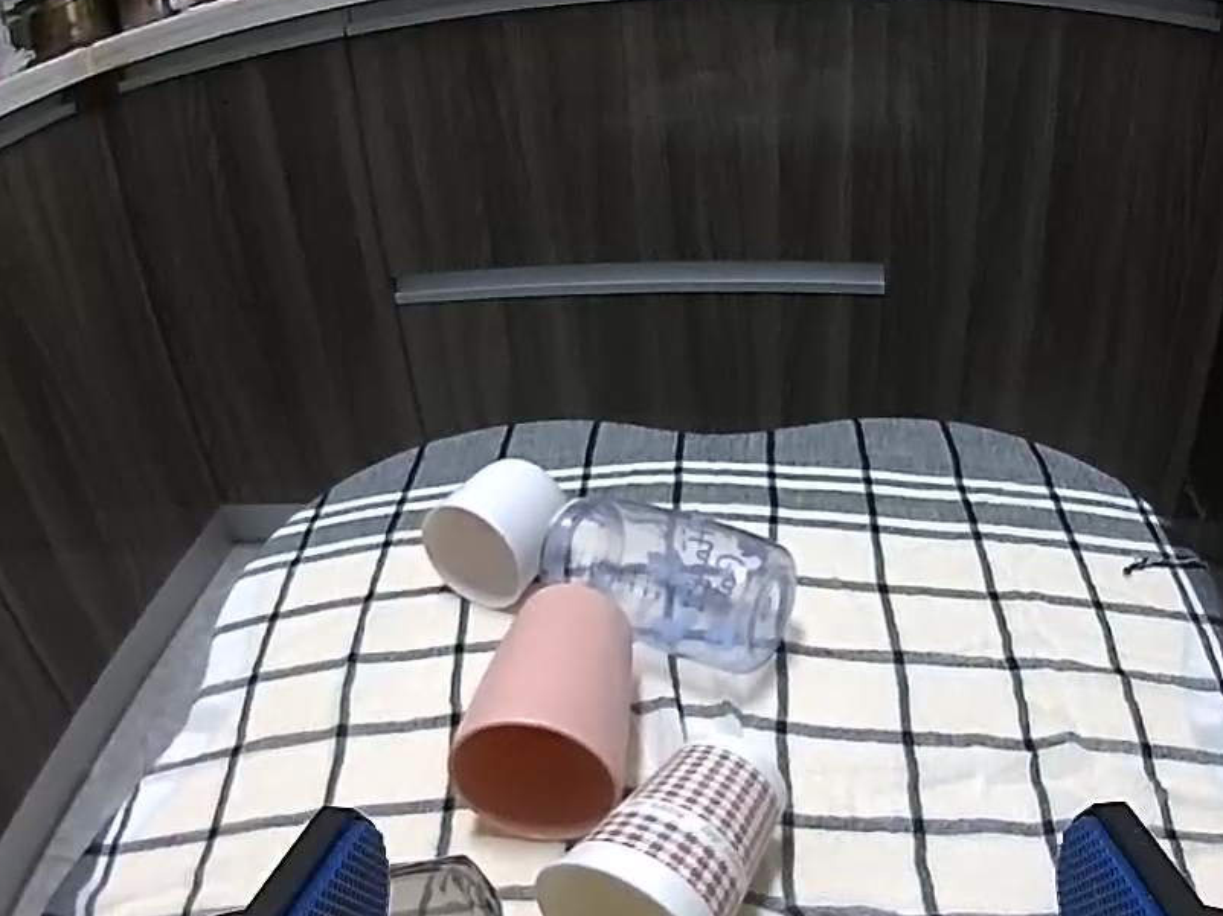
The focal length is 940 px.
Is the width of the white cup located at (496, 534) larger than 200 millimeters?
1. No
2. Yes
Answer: 1
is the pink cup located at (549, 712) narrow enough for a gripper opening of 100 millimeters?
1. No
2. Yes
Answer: 2
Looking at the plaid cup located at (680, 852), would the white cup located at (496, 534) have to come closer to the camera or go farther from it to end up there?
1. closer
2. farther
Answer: 1
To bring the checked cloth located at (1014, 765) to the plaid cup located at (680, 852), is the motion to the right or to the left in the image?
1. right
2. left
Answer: 2
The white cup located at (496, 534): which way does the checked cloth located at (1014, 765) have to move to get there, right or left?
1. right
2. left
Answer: 2
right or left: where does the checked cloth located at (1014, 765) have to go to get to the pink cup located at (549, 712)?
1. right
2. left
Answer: 2
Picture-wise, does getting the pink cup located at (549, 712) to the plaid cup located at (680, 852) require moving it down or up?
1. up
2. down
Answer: 2
